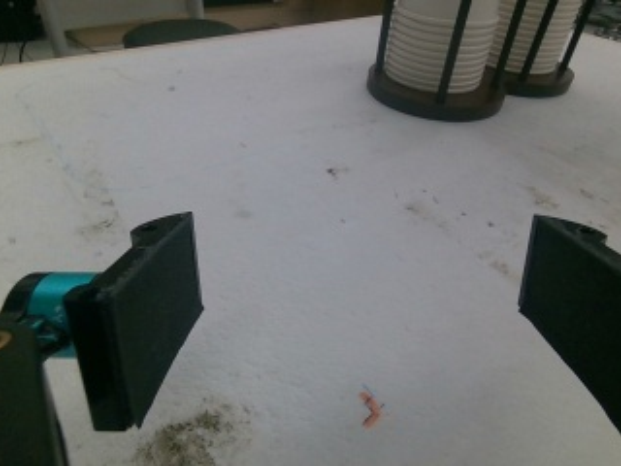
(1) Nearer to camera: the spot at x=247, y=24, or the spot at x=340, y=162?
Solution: spot at x=340, y=162
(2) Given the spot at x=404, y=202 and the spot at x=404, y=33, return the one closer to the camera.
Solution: spot at x=404, y=202
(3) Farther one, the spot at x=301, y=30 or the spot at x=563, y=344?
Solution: spot at x=301, y=30
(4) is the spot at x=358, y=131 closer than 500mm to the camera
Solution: yes
